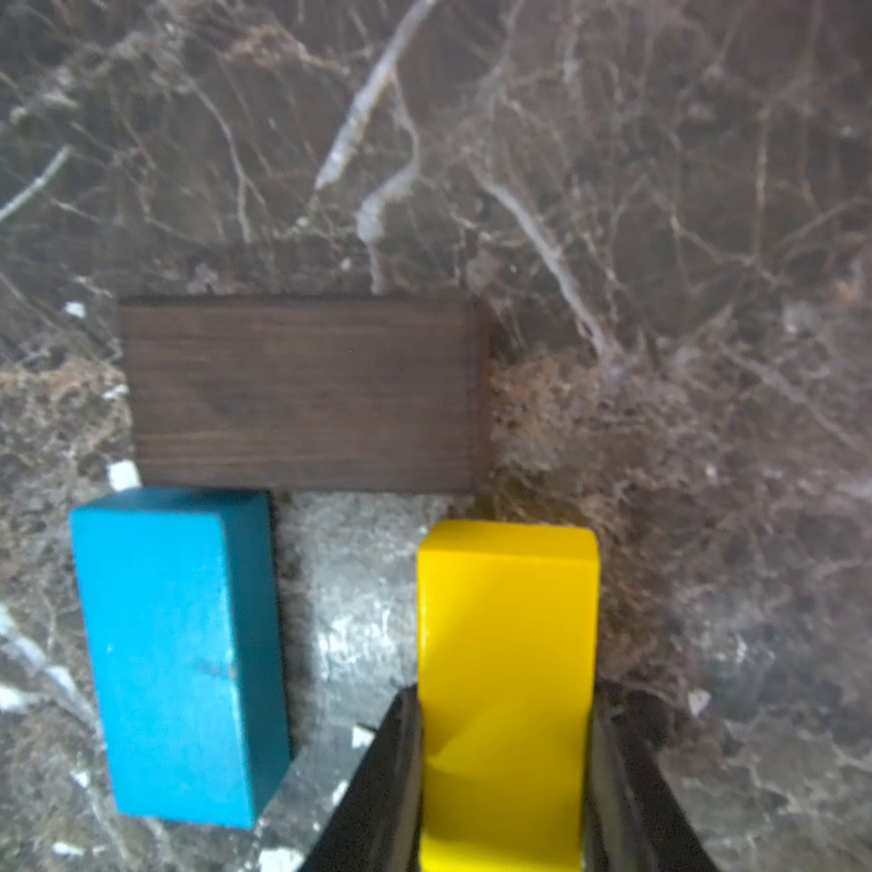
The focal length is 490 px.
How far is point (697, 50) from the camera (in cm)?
7.8
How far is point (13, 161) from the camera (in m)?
0.092
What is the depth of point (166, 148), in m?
0.089
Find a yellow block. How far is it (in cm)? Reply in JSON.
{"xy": [509, 579], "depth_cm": 7.8}
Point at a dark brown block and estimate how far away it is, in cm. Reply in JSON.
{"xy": [281, 392], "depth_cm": 7.9}
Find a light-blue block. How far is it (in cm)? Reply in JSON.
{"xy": [174, 552], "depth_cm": 8.6}
